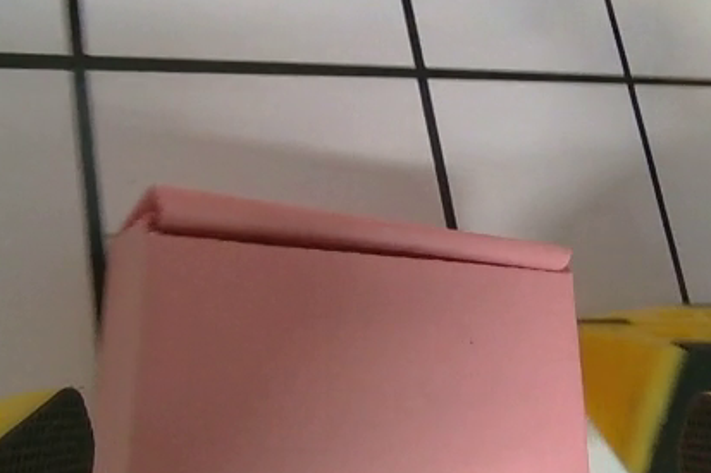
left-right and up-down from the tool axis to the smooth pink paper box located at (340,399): 9 millimeters left and 22 millimeters down
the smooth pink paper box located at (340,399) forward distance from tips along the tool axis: 26 millimeters
